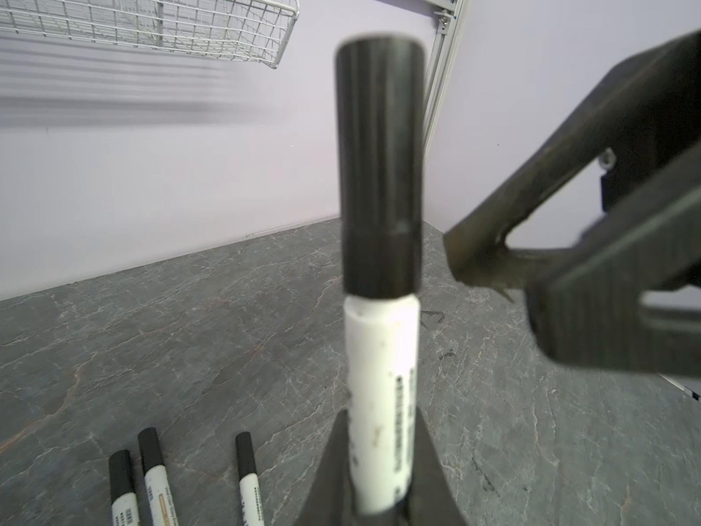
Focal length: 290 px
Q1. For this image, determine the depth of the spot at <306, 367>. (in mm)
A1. The depth is 349 mm.

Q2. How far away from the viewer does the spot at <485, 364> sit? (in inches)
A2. Close to 15.2 in.

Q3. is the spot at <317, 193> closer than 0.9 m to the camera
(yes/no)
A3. yes

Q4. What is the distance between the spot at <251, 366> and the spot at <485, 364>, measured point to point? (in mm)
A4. It's about 295 mm.

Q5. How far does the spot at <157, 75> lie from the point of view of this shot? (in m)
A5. Close to 0.378 m.

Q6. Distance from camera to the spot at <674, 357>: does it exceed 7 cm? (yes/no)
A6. no

